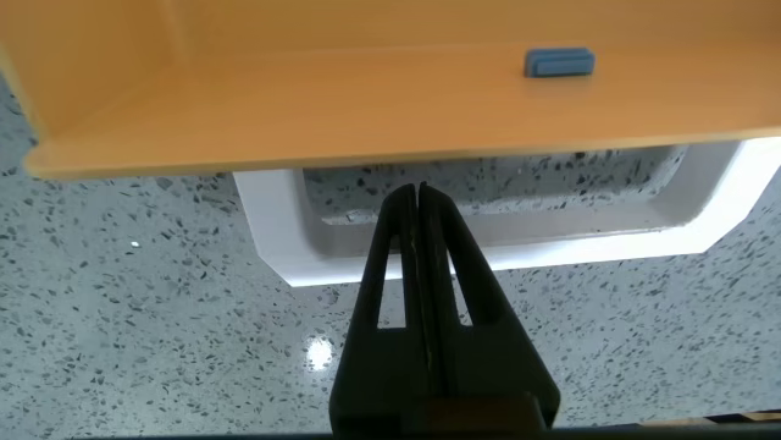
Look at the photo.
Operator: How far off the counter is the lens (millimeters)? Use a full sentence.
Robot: The lens's height over the counter is 122 millimeters.
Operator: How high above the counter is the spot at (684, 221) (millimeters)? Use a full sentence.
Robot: Relative to the counter, the height of the spot at (684, 221) is 29 millimeters.
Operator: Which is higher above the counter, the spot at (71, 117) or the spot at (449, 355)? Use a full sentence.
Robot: Of the spot at (71, 117) and the spot at (449, 355), the spot at (449, 355) is higher.
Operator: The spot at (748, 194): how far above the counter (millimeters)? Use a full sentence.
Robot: Measured up from the counter, the spot at (748, 194) is at 32 millimeters.
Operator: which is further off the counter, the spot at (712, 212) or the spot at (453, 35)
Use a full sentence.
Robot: The one that's higher is the spot at (712, 212).
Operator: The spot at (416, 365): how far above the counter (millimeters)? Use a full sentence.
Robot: The spot at (416, 365) is 78 millimeters above the counter.
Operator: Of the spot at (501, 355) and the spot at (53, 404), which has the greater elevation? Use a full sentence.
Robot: The one that's higher is the spot at (501, 355).
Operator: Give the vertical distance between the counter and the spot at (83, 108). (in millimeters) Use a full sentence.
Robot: Measured up from the counter, the spot at (83, 108) is at 44 millimeters.
